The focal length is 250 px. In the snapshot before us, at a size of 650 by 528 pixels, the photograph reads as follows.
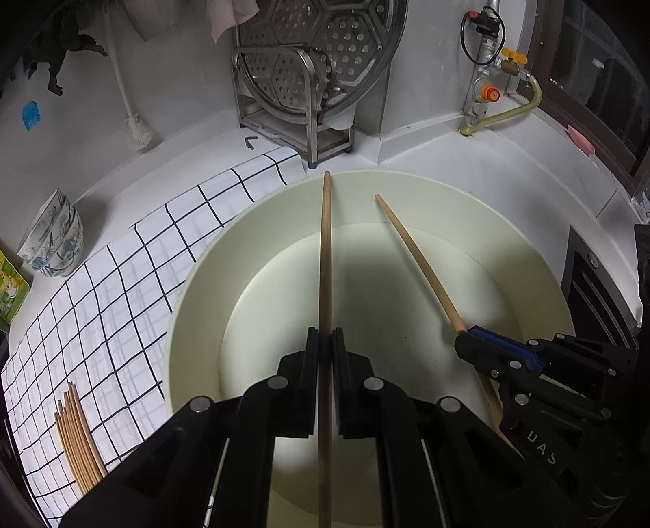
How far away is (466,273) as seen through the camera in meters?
0.208

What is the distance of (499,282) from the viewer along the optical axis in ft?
0.652

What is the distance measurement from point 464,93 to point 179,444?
2.120 ft

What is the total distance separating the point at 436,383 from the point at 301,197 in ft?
0.582

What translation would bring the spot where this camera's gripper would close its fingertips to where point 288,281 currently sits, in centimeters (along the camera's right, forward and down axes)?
(-2.9, 6.9, -2.8)

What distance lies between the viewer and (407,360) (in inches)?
6.59

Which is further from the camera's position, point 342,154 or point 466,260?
point 342,154

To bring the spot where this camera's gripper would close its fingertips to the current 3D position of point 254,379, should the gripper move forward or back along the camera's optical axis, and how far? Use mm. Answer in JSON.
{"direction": "forward", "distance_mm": 28}

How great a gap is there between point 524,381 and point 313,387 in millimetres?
104

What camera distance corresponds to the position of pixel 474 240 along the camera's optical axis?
20.7 centimetres

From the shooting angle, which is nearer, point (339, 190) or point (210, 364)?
point (210, 364)

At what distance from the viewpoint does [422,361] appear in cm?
16.7

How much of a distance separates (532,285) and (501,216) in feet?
0.224

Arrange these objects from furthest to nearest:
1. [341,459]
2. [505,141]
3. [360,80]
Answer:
[505,141] → [360,80] → [341,459]

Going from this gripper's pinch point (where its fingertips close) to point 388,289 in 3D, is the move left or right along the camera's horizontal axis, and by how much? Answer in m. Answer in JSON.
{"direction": "right", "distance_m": 0.053}

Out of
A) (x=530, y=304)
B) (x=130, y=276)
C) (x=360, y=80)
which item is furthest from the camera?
(x=130, y=276)

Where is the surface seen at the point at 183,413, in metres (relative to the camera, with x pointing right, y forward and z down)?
(-0.043, 0.058, 0.043)

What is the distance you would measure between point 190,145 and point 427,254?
42.3 centimetres

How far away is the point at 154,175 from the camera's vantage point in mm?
330

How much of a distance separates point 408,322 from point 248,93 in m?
0.418

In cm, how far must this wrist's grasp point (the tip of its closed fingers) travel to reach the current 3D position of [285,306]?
6.6

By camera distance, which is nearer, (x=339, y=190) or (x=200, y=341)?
(x=200, y=341)

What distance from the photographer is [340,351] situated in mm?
99

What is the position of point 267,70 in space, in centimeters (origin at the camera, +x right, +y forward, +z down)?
(-8.2, 26.3, -29.1)

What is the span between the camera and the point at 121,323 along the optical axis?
196 mm

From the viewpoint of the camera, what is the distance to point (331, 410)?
0.347 ft

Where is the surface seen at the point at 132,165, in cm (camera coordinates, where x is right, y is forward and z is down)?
(-32.8, 30.1, -18.3)
